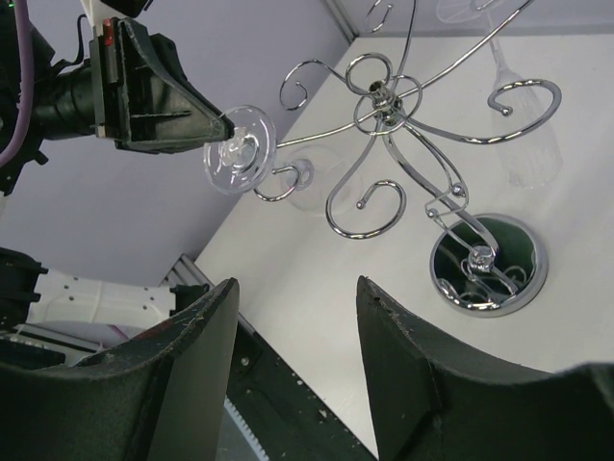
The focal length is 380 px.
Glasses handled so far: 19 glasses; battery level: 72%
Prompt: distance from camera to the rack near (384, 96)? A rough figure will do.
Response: Approx. 27 centimetres.

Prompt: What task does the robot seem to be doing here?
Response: Handling glasses on a rack

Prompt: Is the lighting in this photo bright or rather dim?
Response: Rather dim

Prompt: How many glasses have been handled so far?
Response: So far, 19 glasses have been handled.

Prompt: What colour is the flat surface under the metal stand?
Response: White

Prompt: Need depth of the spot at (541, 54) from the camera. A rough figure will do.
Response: Approx. 62 centimetres.

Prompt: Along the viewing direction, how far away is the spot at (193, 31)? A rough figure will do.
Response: Approx. 79 centimetres.

